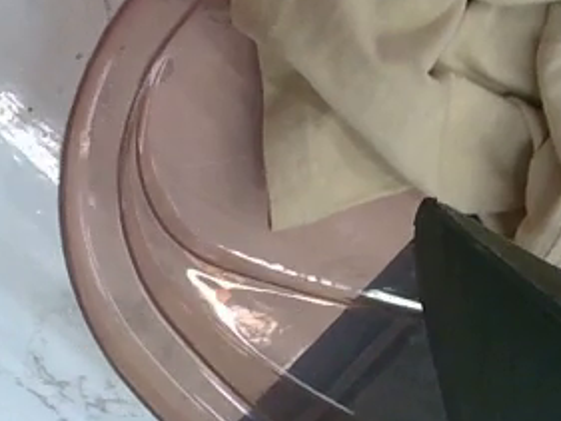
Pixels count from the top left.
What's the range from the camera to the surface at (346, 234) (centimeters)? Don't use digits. Thirty-seven centimetres
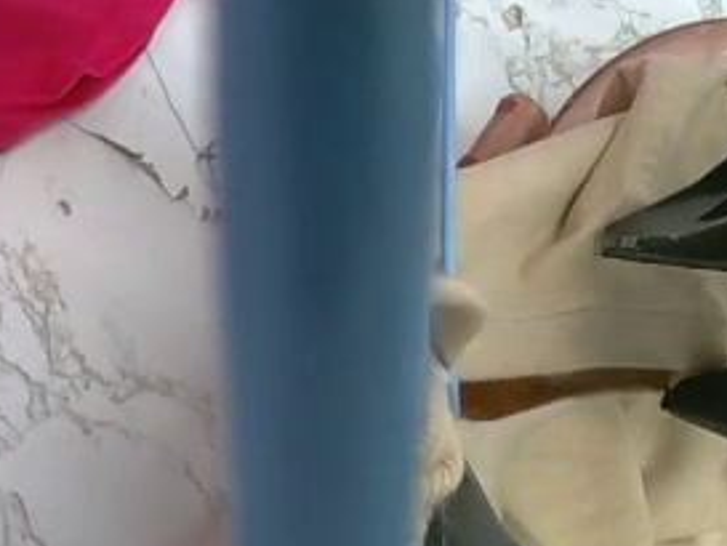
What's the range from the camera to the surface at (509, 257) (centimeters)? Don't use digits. Twenty-nine centimetres
